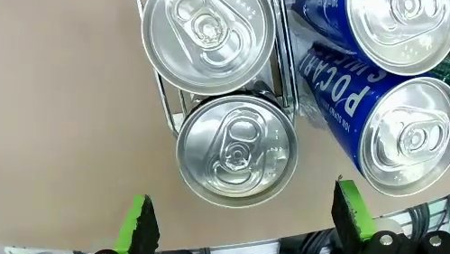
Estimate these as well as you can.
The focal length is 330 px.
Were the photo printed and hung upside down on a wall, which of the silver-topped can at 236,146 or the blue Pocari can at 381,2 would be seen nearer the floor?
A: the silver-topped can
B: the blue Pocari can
B
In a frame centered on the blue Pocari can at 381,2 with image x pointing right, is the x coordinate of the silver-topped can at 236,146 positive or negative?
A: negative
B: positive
A
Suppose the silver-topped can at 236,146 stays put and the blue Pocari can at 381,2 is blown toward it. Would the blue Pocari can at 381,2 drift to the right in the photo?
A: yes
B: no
B
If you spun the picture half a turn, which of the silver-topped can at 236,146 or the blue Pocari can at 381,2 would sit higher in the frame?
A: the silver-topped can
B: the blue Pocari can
A
